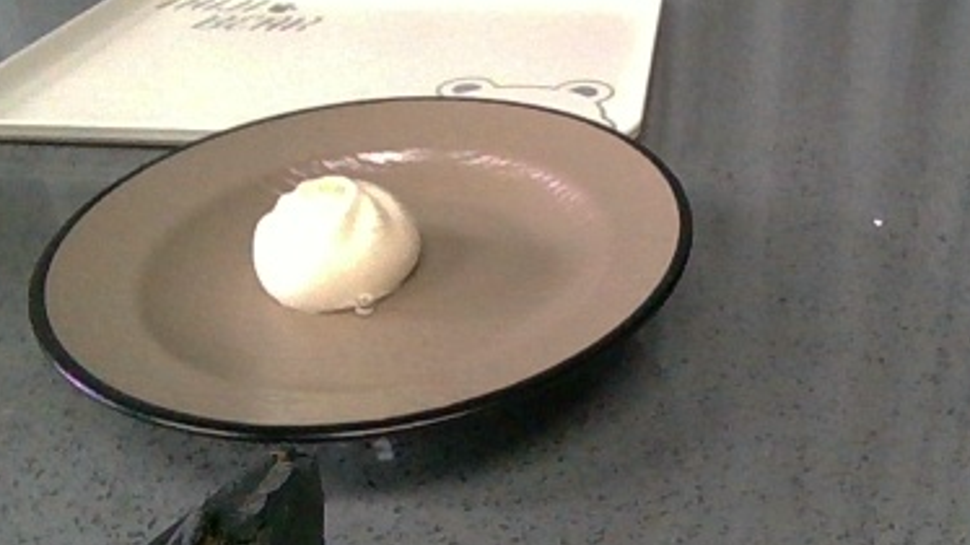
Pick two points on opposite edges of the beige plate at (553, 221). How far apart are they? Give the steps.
True size ~ 21.6 cm
Edge pixels: (33, 327), (689, 208)
Apparent size = sqrt((689 - 33)**2 + (327 - 208)**2) = 667 px
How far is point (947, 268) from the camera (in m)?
0.434
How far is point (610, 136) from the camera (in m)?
0.429
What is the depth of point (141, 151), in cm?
53.1
